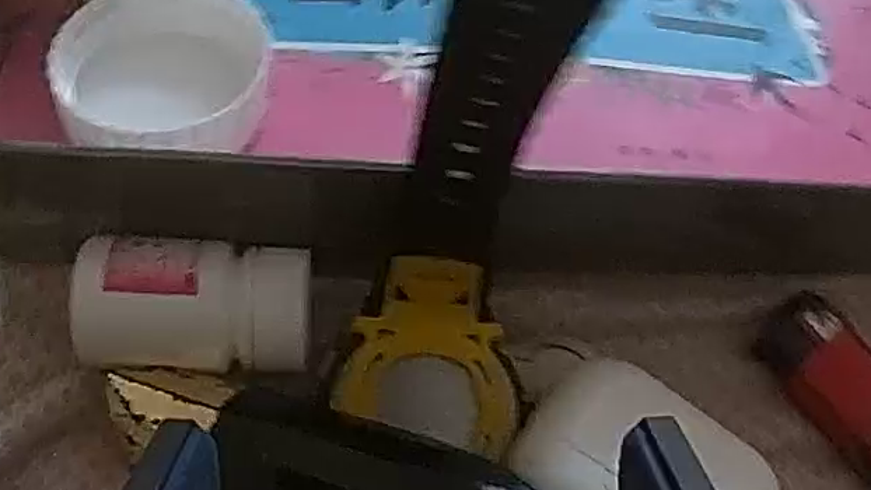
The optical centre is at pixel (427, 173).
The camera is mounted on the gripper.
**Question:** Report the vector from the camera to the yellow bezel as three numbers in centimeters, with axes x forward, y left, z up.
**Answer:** [17.0, 0.0, -2.4]

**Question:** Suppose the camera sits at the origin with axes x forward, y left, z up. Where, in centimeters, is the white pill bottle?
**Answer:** [15.7, 4.5, -1.6]

